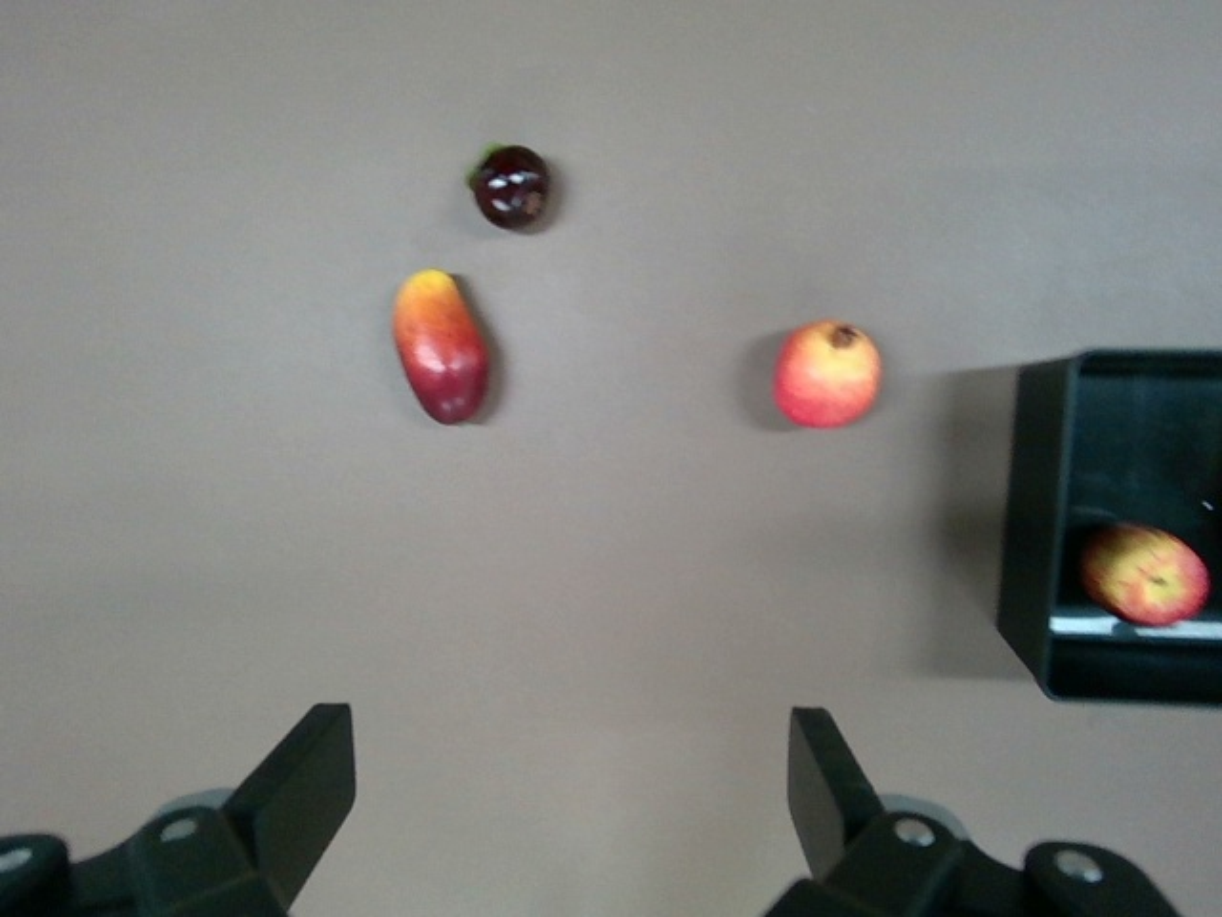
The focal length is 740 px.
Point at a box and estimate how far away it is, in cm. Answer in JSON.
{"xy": [1117, 428], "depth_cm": 57.3}
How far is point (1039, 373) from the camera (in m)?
0.53
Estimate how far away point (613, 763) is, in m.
0.65
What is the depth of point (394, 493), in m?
0.64
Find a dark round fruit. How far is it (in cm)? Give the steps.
Position in the image: (510, 182)
Opposite edges: (487, 219), (536, 155)
Size in pixels = sqrt((536 - 487)^2 + (219 - 155)^2) = 81 px
Actual size: about 6.0 cm
Depth = focal length * actual size / size in pixels = 740 * 6.0 / 81 = 54.8 cm
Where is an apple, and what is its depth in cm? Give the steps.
Position in the image: (829, 363)
Opposite edges: (827, 319), (827, 426)
Size in pixels = 426 - 319 = 107 px
Actual size: about 7.7 cm
Depth = focal length * actual size / size in pixels = 740 * 7.7 / 107 = 53.3 cm
